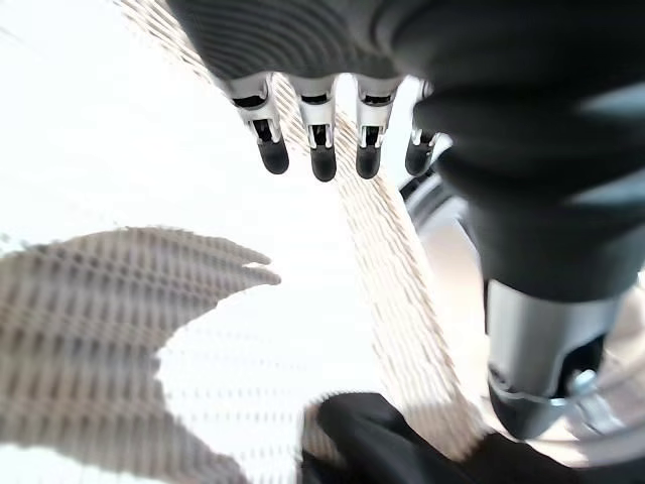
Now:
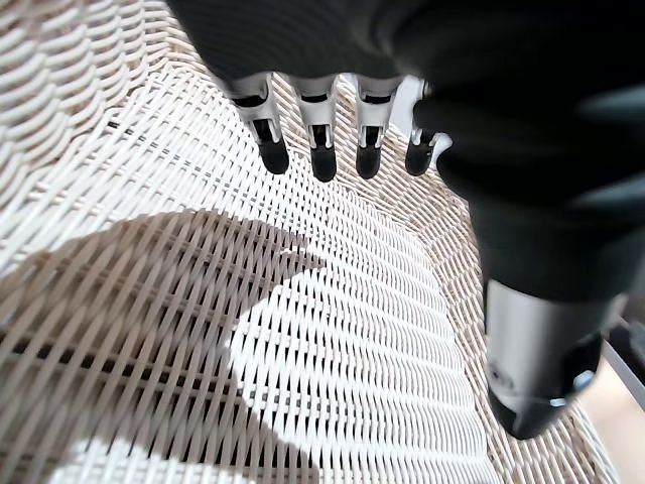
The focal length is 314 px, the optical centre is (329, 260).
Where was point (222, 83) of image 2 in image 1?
on the gripper
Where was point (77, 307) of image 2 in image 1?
out of view
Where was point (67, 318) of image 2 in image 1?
out of view
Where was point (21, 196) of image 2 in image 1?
out of view
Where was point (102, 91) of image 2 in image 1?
out of view
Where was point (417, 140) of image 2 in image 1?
on the gripper
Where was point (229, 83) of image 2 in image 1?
on the gripper
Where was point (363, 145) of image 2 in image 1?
on the gripper
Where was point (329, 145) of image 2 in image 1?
on the gripper
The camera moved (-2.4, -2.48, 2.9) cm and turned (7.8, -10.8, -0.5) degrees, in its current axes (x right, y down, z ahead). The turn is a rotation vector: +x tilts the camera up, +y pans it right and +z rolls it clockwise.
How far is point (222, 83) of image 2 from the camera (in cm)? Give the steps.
Match in image 1: it moves with the camera, so can't triangulate
Depth ≈ 9.0 cm
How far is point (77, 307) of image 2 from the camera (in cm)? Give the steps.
Match in image 1: out of view, so can't triangulate
Depth ≈ 11.2 cm
